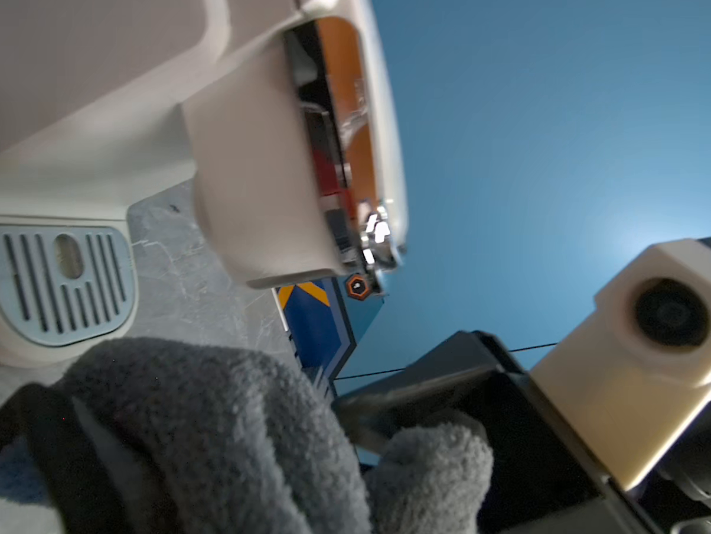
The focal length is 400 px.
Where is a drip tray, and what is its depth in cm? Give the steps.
Location: (59, 270)
Endpoints: (56, 346), (58, 226)
Apparent size = √((58 − 56)² + (346 − 226)²) = 120 px
Real size ≈ 7.3 cm
Distance from the camera = focal length × real size / apparent size = 400 × 7.3 / 120 = 24.3 cm
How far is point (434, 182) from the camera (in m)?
0.57
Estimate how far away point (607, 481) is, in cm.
14.4
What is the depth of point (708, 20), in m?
0.46
